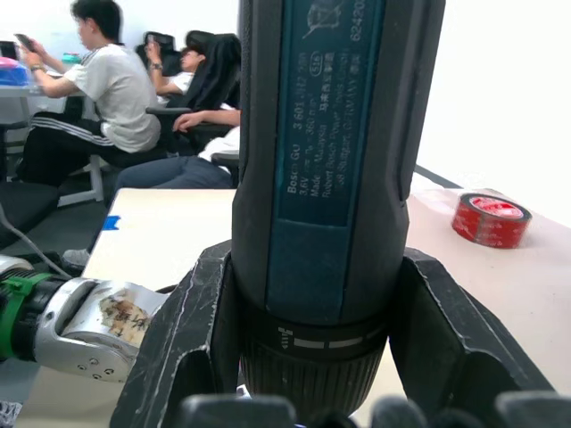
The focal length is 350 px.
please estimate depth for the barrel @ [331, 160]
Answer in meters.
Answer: 0.058
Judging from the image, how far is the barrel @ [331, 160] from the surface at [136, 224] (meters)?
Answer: 0.490
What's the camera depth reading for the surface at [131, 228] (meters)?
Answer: 0.481
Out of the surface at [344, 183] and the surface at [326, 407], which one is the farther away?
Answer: surface at [326, 407]
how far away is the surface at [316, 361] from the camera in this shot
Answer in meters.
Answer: 0.072
